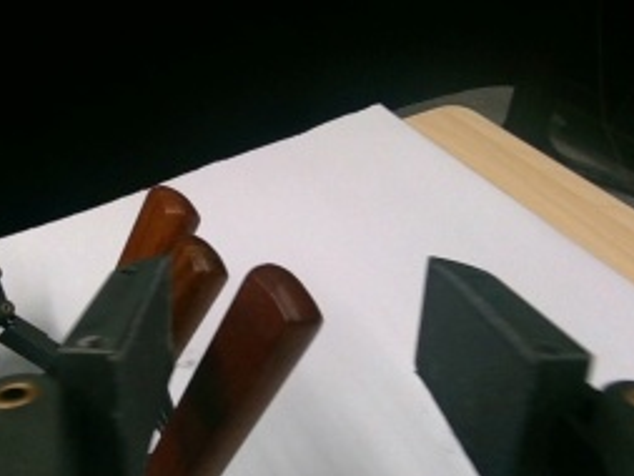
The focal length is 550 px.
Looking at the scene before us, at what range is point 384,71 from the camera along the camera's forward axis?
1290mm

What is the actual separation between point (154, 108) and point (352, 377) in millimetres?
849

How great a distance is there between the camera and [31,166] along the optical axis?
0.950 metres

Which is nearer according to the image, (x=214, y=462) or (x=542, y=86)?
(x=214, y=462)

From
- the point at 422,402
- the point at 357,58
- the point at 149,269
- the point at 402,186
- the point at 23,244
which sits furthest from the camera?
the point at 357,58

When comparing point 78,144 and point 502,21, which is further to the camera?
point 502,21

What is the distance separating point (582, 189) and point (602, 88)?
3.649 ft

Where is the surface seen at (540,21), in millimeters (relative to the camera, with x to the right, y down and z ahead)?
(505, -498, 1346)

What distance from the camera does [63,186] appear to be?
1.010 m

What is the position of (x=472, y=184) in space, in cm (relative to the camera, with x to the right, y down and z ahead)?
(11.9, -4.2, 44.8)

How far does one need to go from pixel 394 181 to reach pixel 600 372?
0.648 feet

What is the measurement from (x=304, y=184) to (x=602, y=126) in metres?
1.283

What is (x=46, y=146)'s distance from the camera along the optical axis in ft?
3.099

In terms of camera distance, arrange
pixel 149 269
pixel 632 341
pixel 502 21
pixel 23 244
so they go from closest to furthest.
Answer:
pixel 149 269 < pixel 632 341 < pixel 23 244 < pixel 502 21

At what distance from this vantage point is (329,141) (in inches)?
19.13

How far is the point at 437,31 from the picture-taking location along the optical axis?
4.281ft

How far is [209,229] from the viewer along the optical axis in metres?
0.402

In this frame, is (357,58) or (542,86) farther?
(542,86)

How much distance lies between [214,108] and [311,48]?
0.239 metres

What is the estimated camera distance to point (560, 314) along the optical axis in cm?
35.3

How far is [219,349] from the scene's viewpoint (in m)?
0.099

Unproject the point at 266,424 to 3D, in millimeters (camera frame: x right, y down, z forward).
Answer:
(-28, 101, 290)

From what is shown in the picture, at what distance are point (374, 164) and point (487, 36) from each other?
3.568 feet
